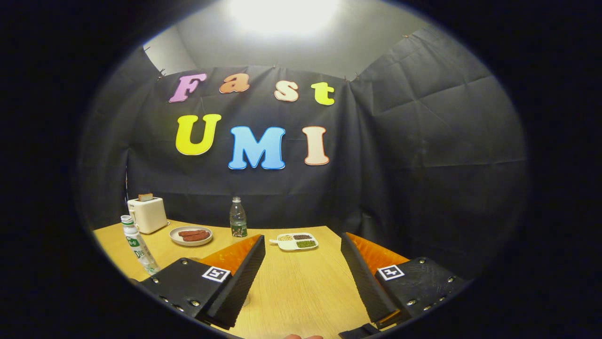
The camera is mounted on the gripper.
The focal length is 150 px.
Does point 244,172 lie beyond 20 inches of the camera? Yes.
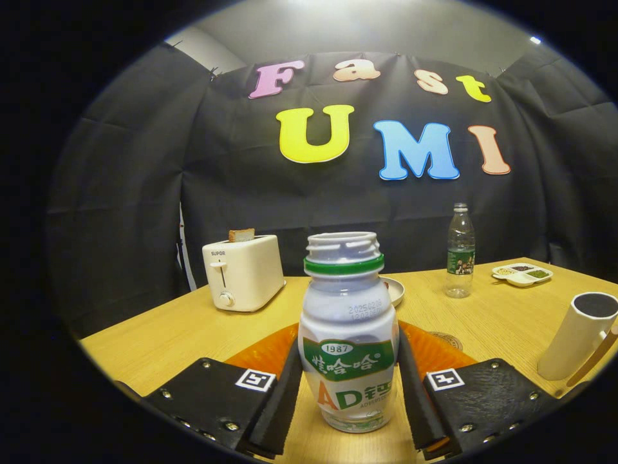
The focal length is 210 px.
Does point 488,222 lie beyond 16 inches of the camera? Yes.
